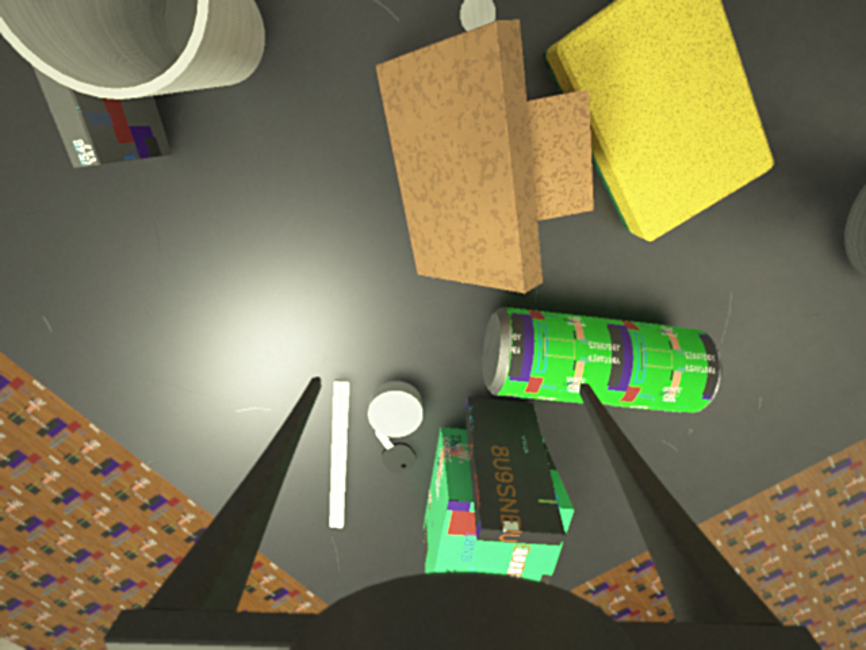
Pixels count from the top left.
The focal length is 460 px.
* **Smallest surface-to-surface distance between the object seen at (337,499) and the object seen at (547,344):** 3.6 in
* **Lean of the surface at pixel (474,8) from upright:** 90 degrees
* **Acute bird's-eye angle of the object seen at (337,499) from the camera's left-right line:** 84 degrees
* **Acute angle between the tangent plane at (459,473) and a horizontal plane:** 90 degrees
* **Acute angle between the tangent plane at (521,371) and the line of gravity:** 88 degrees
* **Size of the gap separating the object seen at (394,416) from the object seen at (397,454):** 0.2 in
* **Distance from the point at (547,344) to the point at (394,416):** 4.6 in
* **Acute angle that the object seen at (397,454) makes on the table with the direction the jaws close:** 61 degrees
